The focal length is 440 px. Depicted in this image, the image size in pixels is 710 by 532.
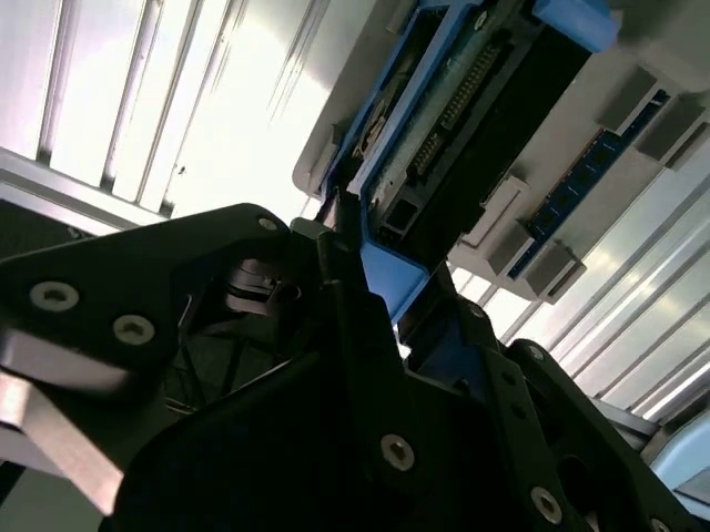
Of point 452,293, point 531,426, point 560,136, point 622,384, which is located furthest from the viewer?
point 622,384

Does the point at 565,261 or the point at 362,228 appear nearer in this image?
the point at 362,228

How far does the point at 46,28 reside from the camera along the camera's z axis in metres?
0.243

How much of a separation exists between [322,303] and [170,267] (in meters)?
0.030

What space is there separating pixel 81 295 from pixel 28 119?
0.895ft

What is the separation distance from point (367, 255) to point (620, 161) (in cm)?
24.3

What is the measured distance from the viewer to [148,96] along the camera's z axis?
0.264 metres

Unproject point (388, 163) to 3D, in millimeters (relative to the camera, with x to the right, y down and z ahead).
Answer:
(11, -31, 135)

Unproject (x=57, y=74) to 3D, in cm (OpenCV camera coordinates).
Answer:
(-17.4, -11.1, 25.5)

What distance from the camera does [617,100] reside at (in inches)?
10.18

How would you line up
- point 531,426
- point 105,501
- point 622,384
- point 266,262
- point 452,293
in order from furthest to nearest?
1. point 622,384
2. point 452,293
3. point 266,262
4. point 531,426
5. point 105,501

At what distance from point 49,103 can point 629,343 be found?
0.460 m

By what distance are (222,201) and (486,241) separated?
0.181m

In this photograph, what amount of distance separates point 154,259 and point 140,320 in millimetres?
16

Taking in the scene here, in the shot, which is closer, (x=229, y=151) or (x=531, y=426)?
(x=531, y=426)

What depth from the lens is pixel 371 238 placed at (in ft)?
0.392

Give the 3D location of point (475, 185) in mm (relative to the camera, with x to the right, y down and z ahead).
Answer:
(30, -19, 109)

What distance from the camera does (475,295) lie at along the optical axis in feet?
1.120

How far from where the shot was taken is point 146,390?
0.209 feet

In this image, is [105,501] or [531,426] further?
[531,426]

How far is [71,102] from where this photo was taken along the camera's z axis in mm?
263

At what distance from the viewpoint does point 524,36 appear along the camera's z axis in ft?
0.309

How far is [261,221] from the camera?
0.107 meters
